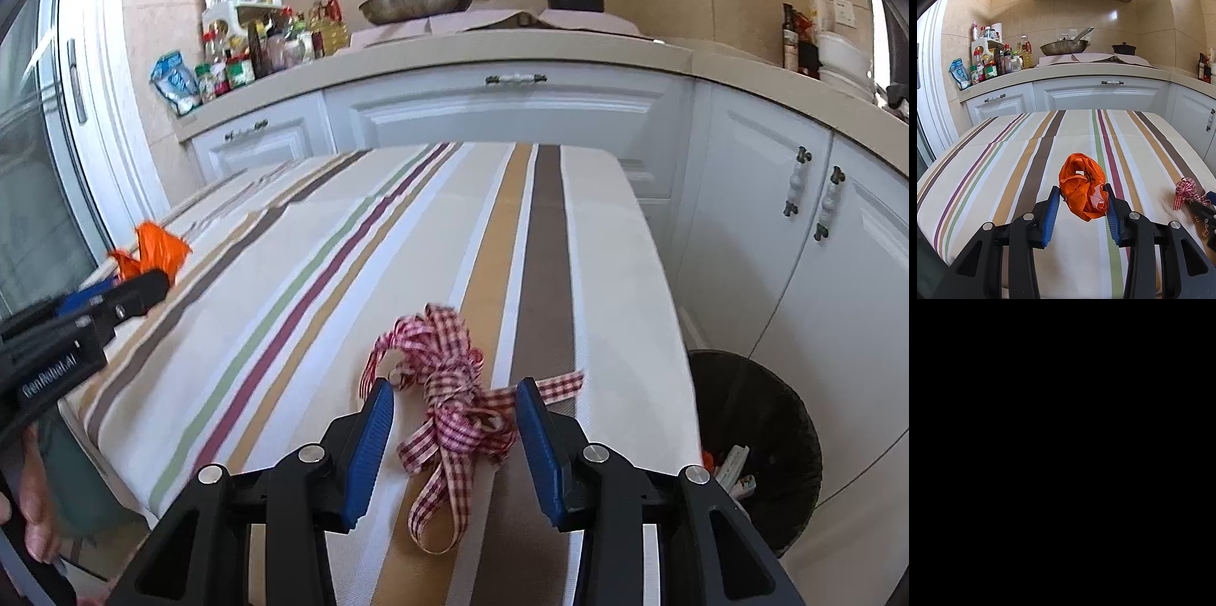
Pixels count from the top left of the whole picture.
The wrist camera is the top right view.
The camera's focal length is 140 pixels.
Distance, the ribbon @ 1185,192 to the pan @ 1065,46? about 0.875 metres
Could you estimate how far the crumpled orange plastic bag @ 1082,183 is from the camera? about 0.106 metres
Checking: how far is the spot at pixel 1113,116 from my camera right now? about 0.434 metres
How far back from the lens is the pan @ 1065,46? about 0.675 metres
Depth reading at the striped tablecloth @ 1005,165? about 0.272 metres
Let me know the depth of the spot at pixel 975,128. about 0.510 metres
